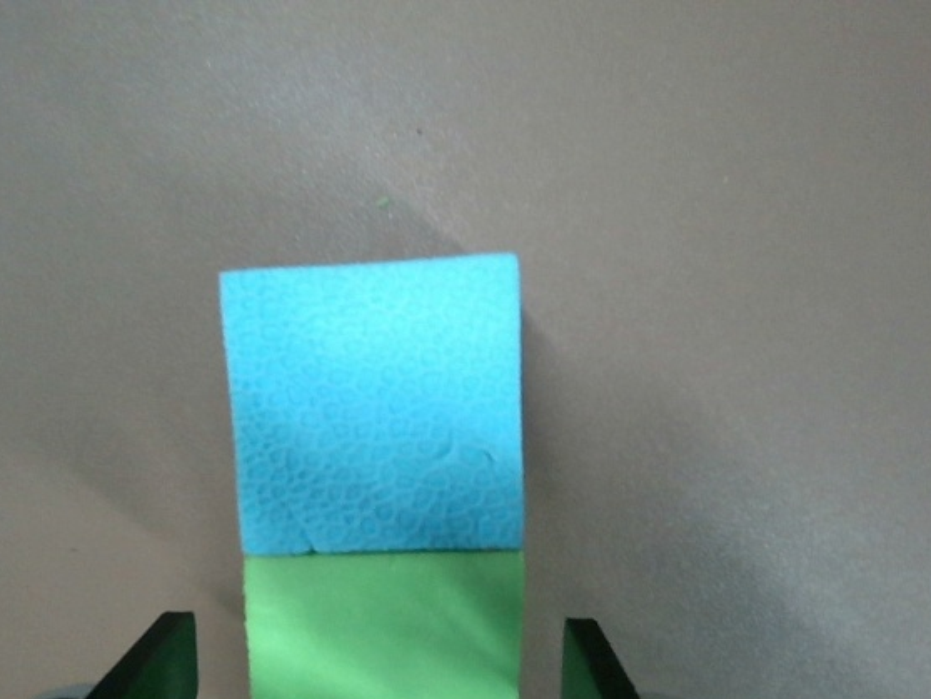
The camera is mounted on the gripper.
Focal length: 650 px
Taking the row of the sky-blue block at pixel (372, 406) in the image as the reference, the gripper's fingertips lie below it.
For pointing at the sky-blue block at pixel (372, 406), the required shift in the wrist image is up.
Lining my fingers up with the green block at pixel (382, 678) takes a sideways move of 2 mm right.
